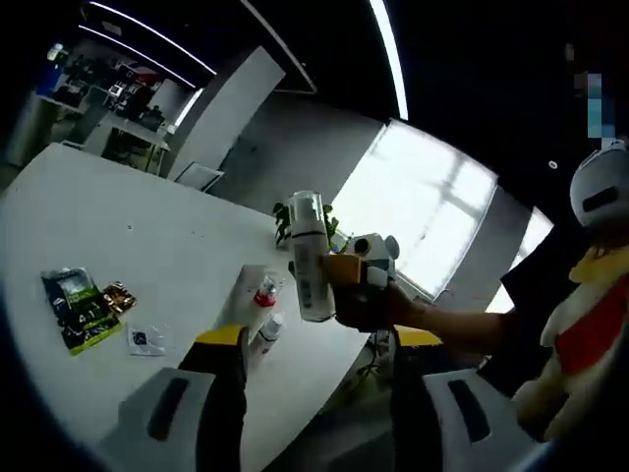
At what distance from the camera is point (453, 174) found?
7.250ft

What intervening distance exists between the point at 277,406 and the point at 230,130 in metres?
3.184

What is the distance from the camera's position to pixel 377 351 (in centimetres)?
153.7

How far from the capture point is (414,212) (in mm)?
2381

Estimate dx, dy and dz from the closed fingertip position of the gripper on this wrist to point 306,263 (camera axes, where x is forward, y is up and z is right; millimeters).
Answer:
(61, 26, -9)

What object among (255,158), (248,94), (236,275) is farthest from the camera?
(255,158)

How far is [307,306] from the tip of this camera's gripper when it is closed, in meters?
0.061

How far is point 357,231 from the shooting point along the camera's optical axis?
8.639ft

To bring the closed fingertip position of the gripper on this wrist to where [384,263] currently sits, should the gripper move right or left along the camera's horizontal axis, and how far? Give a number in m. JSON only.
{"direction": "right", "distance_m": 0.095}

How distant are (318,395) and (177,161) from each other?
296.7 centimetres

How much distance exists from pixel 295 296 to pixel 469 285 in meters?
2.254

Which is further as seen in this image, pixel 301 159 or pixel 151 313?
pixel 301 159

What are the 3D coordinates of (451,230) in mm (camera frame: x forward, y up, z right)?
(2169, 57, 1622)

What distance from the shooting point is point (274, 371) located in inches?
13.18

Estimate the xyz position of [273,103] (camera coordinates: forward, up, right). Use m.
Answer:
(3.356, 2.527, -0.868)

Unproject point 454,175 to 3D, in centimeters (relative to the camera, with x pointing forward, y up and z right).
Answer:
(220.3, 77.5, 176.3)

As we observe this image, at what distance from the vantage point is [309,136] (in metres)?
2.981

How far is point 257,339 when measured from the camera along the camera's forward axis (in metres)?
0.310

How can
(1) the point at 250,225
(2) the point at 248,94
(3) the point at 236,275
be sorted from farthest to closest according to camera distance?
1. (2) the point at 248,94
2. (1) the point at 250,225
3. (3) the point at 236,275

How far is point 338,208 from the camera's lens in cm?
275.3

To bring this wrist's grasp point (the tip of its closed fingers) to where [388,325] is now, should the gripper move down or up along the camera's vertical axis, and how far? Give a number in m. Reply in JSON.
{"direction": "down", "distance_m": 0.085}

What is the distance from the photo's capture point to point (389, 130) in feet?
8.583

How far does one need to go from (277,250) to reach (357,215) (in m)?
1.782

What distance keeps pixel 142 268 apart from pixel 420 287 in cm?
254.8

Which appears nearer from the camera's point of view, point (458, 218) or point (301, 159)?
point (458, 218)

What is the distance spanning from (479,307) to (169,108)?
7.451 m

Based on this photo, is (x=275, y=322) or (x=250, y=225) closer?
(x=275, y=322)
